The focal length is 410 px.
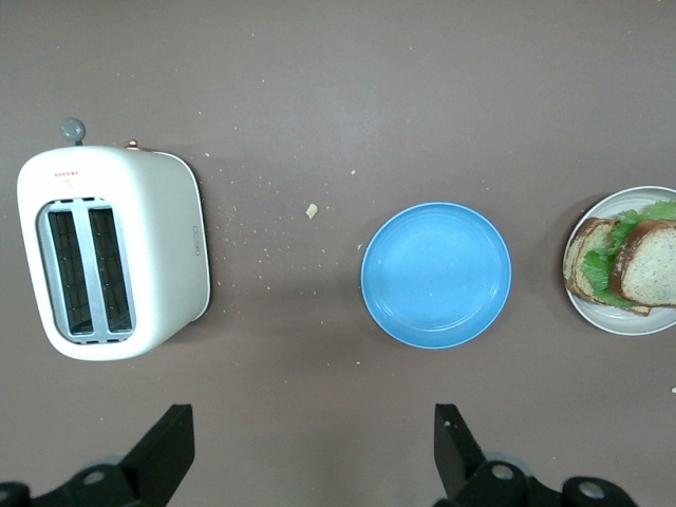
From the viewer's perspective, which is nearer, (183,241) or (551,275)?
(183,241)

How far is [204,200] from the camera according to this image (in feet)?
1.823

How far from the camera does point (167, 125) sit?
54.1 centimetres

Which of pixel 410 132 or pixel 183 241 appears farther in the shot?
pixel 410 132

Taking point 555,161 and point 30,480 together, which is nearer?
point 555,161

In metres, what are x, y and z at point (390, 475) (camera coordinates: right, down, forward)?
(0.074, 0.331, 0.619)

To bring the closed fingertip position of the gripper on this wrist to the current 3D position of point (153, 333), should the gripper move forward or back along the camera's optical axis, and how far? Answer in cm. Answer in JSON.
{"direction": "forward", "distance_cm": 25.9}

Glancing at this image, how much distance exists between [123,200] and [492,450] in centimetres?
59.6

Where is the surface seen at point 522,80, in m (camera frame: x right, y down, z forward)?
(0.232, -0.227, 0.521)

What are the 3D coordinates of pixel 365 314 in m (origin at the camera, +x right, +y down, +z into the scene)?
(0.035, 0.079, 0.577)

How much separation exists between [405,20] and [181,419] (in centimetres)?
53.3

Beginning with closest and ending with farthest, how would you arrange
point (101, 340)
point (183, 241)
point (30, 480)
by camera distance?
1. point (101, 340)
2. point (183, 241)
3. point (30, 480)

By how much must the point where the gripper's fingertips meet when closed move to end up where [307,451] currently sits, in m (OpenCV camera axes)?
(-0.040, 0.230, 0.451)

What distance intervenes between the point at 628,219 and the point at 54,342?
679 millimetres

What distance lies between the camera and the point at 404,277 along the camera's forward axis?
1.838 ft

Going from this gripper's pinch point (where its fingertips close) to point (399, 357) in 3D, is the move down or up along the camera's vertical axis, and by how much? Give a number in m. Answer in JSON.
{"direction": "down", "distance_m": 0.081}

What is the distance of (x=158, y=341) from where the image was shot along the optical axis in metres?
0.437

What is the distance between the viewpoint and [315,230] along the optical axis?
560 mm

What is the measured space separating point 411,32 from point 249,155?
260 millimetres

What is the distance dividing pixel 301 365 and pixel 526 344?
0.323m

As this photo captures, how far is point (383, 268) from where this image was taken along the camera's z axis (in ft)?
1.831

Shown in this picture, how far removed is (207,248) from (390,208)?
257 mm

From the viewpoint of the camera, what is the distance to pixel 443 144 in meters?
0.537

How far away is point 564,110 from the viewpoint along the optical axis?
1.725 feet

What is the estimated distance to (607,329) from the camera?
0.548 metres

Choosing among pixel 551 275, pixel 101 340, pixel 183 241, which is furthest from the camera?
pixel 551 275

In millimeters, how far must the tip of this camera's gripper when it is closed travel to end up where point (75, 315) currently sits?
376
